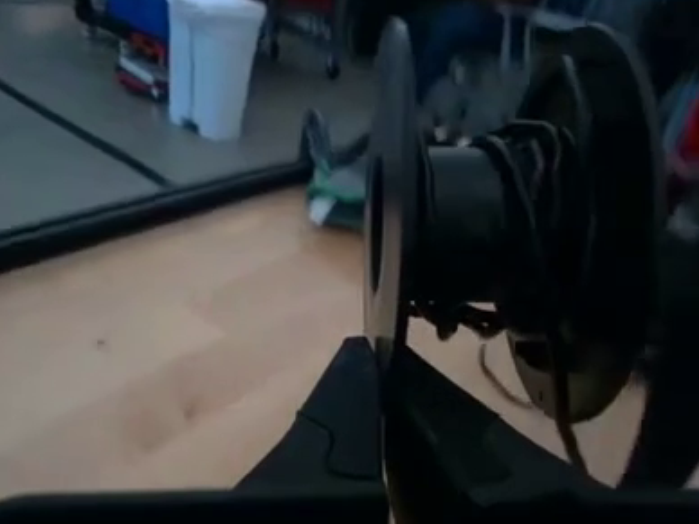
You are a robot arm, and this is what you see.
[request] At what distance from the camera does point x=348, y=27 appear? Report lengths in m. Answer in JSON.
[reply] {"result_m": 3.780}
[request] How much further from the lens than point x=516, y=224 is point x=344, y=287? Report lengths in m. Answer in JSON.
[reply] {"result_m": 0.292}
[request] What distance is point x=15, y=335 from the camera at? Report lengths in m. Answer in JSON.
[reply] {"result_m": 0.304}
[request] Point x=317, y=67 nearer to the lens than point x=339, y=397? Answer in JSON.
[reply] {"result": false}
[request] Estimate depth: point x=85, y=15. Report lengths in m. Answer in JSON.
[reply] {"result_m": 3.654}
